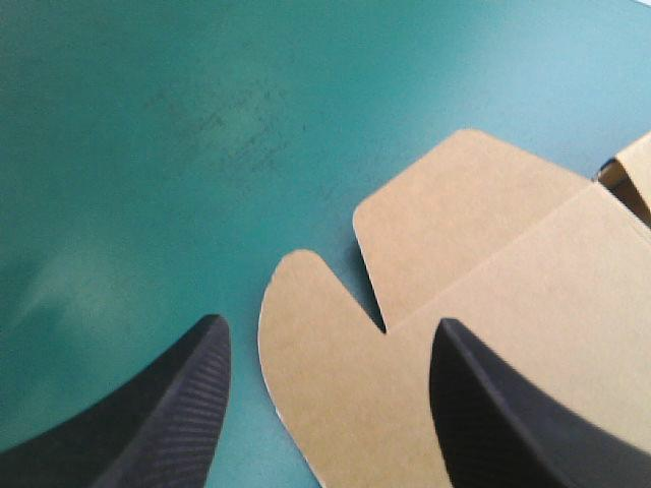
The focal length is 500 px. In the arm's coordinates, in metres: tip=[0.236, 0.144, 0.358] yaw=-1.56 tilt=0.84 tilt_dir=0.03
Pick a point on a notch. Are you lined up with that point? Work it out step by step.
Notch: pixel (381, 323)
Spot straight below the gripper: (330, 438)
Offset right in the image ≈ 0.040 m
Offset up in the image ≈ 0.086 m
Image right, in the arm's axes = (cos(yaw), sin(yaw)) = (cos(-1.56), sin(-1.56)) = (0.011, -1.000)
Image up, in the arm's axes = (-sin(yaw), cos(yaw)) = (1.000, 0.011)
Move = offset right · image right + offset up · image up = 0.040 · (0.011, -1.000) + 0.086 · (1.000, 0.011) = (0.086, -0.039) m
New position = tip + move = (0.236, 0.144) + (0.086, -0.039) = (0.322, 0.105) m
Length of the move = √(0.086² + (-0.039)²) = 0.094 m
Lined up (within 0.02 m)? 0.094 ≥ 0.02, so no
